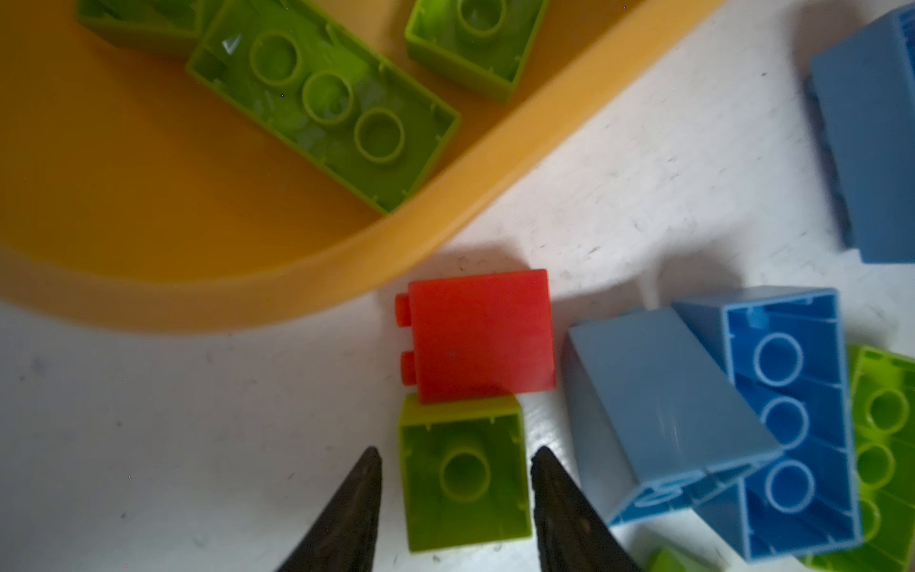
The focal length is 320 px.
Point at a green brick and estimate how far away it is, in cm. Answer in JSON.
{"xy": [160, 26], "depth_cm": 8.1}
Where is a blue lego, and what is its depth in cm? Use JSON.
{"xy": [668, 435], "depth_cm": 7.1}
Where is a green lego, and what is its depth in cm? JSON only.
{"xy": [462, 439], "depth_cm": 8.3}
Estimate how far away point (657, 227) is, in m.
0.10
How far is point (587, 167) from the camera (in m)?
0.10
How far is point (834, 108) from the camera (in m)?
0.10
